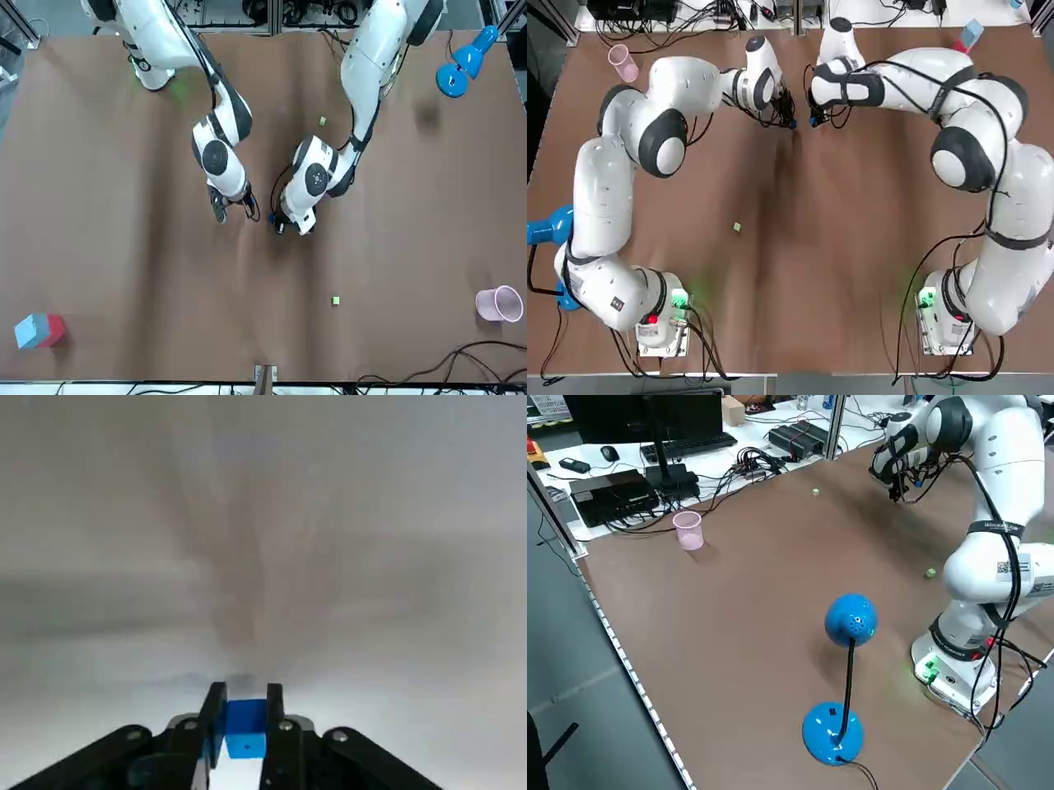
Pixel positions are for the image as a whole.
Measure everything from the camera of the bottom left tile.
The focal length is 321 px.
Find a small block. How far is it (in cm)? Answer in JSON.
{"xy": [245, 725], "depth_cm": 14.2}
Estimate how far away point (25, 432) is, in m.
0.12
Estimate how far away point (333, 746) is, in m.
0.10
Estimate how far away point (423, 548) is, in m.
0.14
